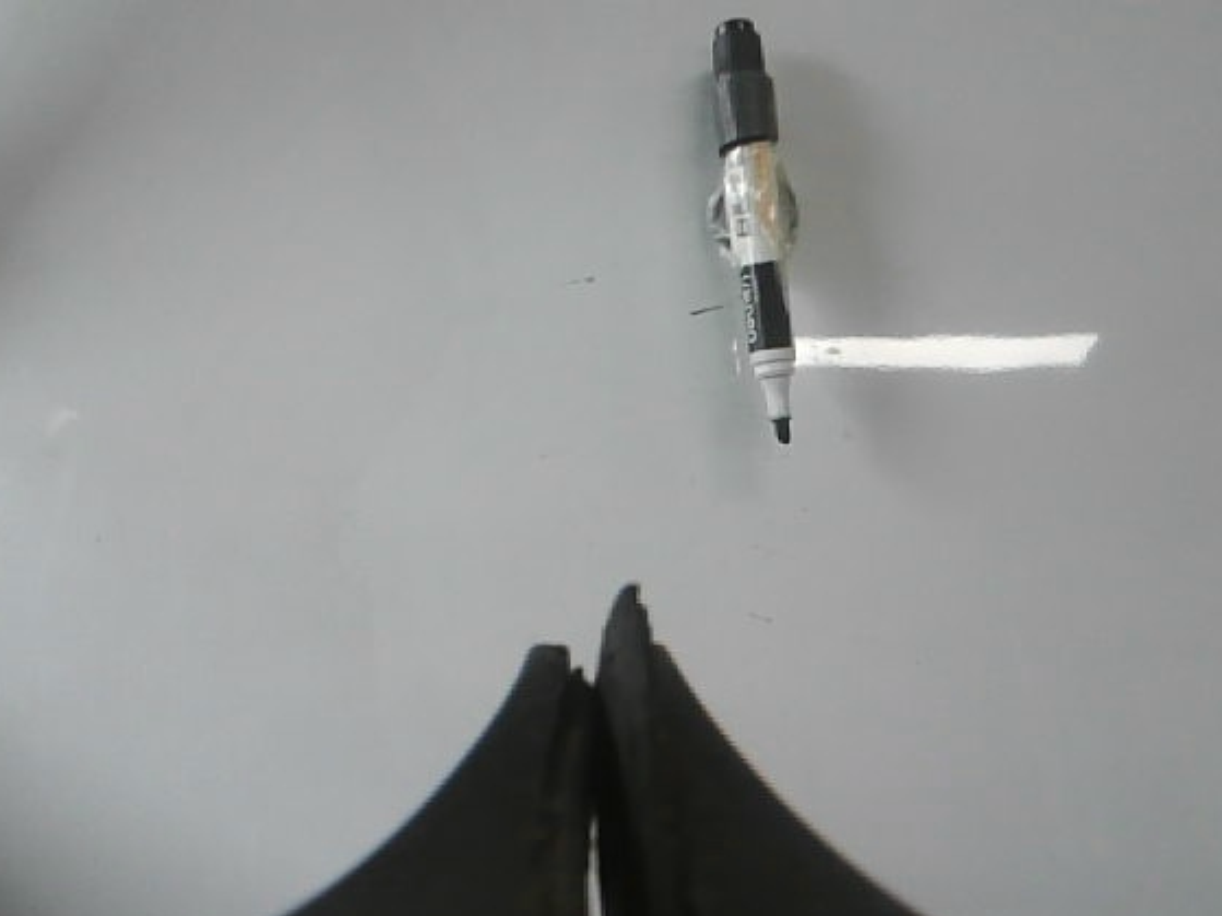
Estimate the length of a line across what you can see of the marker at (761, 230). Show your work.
True size ≈ 2.1 cm
Endpoints: (729, 236), (792, 226)
Size in pixels = √((792 - 729)² + (236 - 226)²) = 64 px
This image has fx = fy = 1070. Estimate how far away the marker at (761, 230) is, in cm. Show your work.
Depth = focal length × true size / size in pixels = 1070 × 2.1 / 64 = 35.1 cm
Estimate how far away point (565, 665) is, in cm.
11.0
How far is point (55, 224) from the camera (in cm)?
37.7
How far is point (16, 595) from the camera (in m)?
0.384
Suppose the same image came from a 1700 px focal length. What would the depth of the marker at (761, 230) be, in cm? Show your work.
Depth = focal length × true size / size in pixels = 1700 × 2.1 / 64 = 55.8 cm
